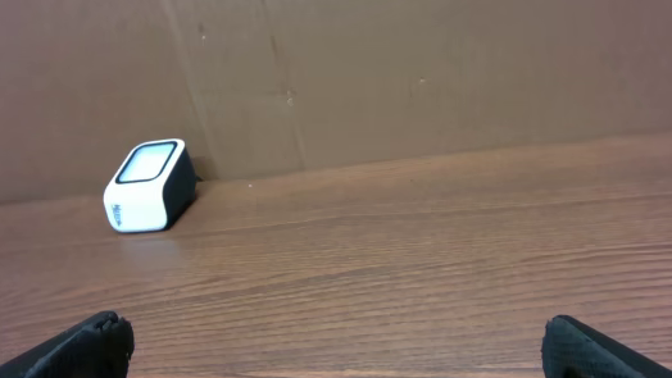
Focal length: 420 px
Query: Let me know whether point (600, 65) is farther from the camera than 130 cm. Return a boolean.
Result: False
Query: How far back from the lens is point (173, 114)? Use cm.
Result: I'd estimate 65.6 cm.
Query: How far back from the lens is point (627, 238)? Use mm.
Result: Close to 374 mm.
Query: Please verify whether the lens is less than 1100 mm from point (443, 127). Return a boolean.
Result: True
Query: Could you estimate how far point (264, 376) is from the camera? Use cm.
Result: That's 31.8 cm.
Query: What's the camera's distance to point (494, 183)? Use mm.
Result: The camera is 511 mm from point (494, 183).
